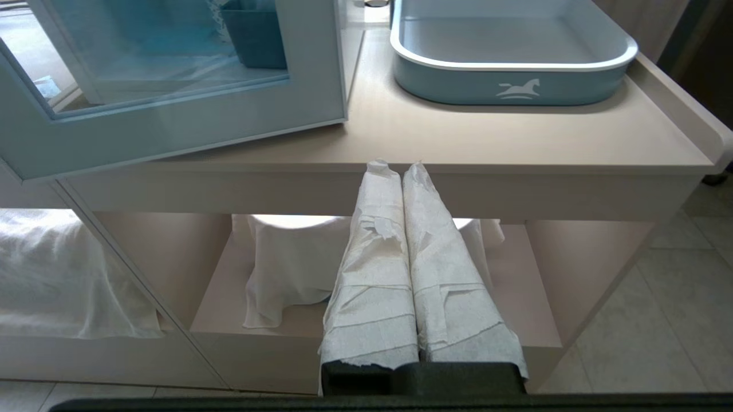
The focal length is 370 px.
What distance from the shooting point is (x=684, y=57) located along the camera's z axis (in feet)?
6.722

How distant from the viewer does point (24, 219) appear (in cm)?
81.8

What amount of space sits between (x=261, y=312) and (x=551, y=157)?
26.29 inches

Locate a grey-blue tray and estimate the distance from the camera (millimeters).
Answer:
(515, 85), 494 millimeters

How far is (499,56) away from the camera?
614 millimetres

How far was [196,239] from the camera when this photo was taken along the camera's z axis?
0.854 m

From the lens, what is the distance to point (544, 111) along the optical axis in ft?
1.652

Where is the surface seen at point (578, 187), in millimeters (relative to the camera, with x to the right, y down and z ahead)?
(261, -23, 455)

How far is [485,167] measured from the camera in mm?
435

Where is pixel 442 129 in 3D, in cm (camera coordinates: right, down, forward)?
(9.8, -10.0, 48.3)

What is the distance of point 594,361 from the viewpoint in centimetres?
115.1

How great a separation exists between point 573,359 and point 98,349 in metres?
1.354

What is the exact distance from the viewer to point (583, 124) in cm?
47.9

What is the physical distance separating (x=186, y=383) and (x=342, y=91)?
1037 millimetres

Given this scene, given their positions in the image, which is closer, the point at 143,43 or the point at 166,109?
the point at 166,109

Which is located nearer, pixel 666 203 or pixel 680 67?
pixel 666 203

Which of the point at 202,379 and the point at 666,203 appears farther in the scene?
the point at 202,379

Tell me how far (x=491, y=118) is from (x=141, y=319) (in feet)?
2.743
